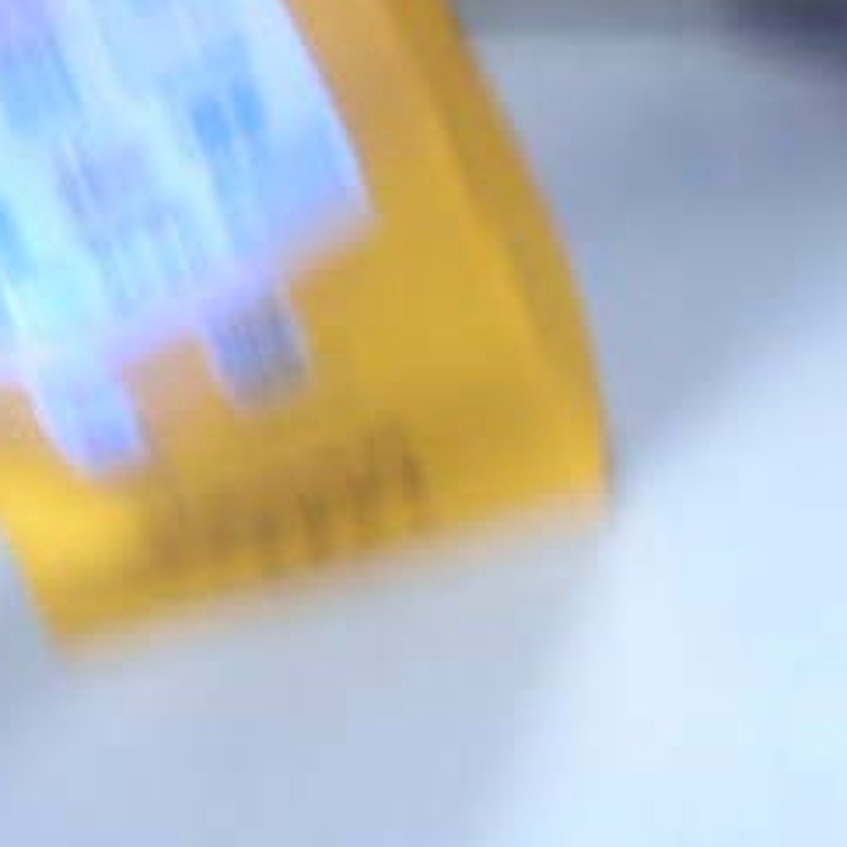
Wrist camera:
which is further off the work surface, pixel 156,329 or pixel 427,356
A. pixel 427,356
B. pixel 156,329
B.
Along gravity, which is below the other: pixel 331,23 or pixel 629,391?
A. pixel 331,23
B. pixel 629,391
B.
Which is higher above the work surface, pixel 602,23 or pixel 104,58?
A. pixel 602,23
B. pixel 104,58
B.
